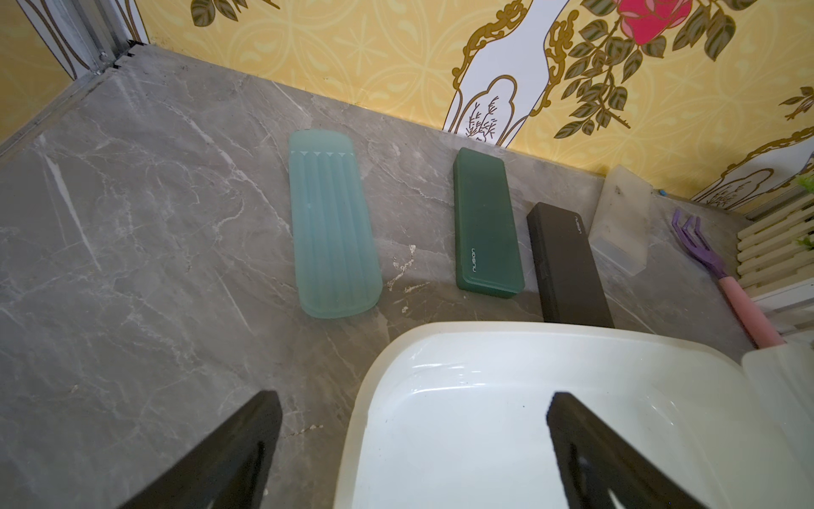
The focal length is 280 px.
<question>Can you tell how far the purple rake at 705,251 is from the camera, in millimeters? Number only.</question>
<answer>465</answer>
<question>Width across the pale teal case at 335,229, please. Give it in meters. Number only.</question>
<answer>0.080</answer>
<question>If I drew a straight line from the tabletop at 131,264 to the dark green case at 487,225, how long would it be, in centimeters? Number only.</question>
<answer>33.6</answer>
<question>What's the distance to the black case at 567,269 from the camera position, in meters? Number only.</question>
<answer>0.332</answer>
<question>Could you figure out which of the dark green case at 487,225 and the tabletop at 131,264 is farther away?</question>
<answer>dark green case</answer>
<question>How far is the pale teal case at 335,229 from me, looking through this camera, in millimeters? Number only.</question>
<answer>298</answer>
